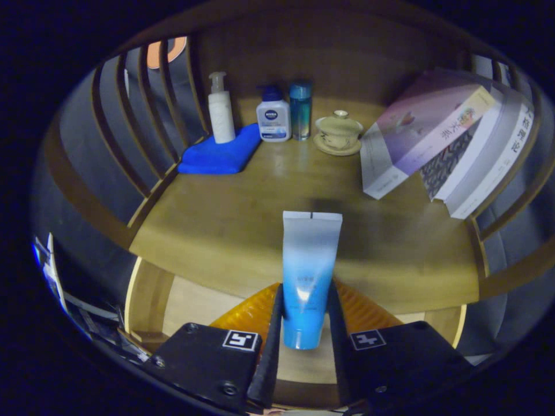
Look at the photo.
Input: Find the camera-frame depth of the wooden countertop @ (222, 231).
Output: 23.1 cm
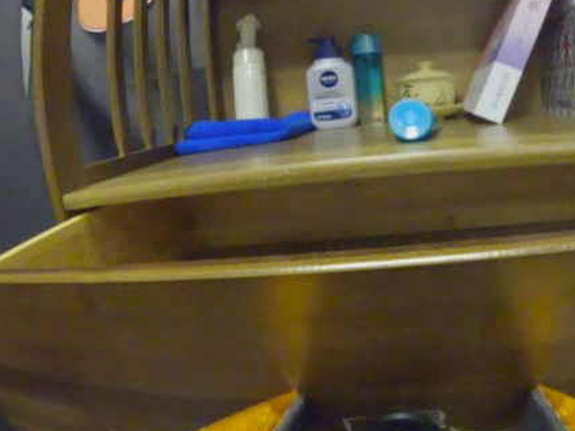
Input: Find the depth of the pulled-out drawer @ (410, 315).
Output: 12.5 cm
